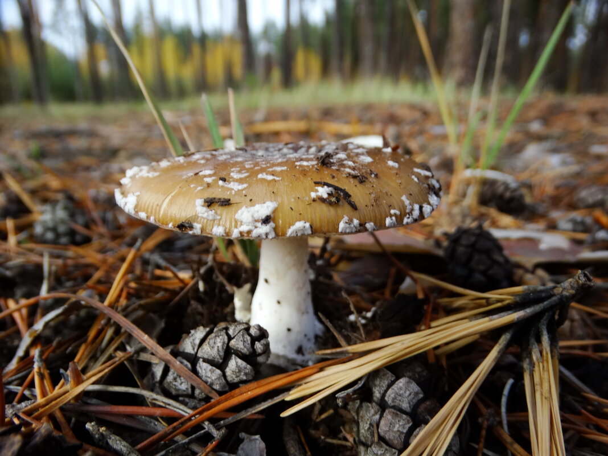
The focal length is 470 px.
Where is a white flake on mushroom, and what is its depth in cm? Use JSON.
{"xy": [257, 220], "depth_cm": 10.8}
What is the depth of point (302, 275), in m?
0.15
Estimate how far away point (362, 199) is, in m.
0.12
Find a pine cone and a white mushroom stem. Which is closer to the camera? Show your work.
Pine cone: pixel (214, 359), depth ≈ 12.2 cm
White mushroom stem: pixel (285, 299), depth ≈ 14.8 cm
Compare the depths: 12.2 < 14.8
Closer to the camera: pine cone
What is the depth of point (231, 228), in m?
0.11
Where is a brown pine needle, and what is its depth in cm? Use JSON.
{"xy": [142, 339], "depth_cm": 13.0}
